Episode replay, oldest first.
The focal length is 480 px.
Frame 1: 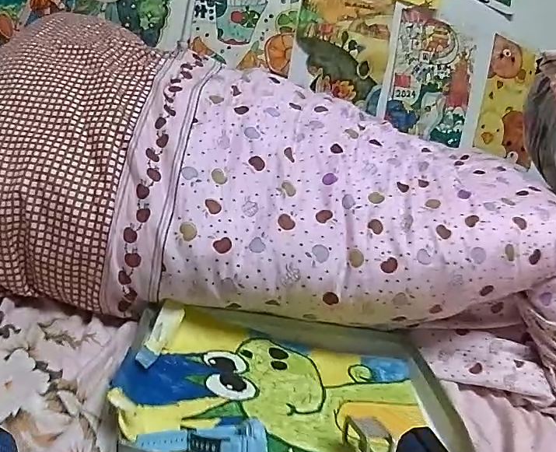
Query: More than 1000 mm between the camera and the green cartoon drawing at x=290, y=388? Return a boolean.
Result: false
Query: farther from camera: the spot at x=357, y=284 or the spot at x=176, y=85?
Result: the spot at x=176, y=85
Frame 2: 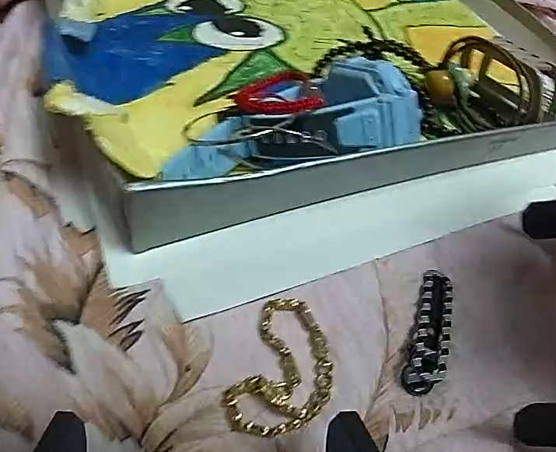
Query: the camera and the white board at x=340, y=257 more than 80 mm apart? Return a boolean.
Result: true
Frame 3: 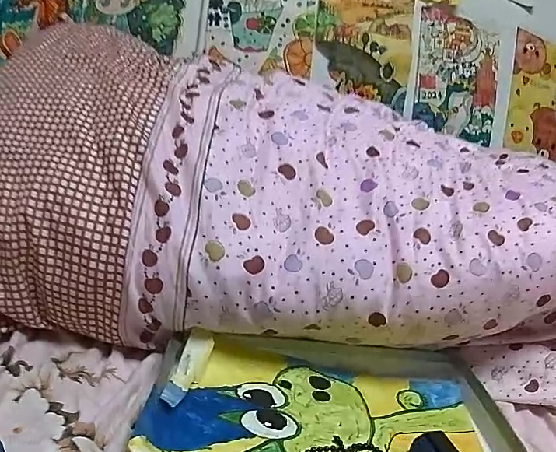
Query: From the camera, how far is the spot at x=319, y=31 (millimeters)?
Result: 1114 mm
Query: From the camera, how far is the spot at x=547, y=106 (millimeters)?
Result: 1257 mm
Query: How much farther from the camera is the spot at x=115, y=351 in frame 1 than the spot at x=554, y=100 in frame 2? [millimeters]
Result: 263 mm
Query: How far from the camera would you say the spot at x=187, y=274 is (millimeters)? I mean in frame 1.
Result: 503 mm
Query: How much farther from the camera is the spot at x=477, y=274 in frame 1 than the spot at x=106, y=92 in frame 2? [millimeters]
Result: 304 mm
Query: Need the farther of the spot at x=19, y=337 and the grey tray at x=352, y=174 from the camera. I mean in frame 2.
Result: the grey tray at x=352, y=174
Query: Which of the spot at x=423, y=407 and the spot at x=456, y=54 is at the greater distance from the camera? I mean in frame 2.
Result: the spot at x=456, y=54
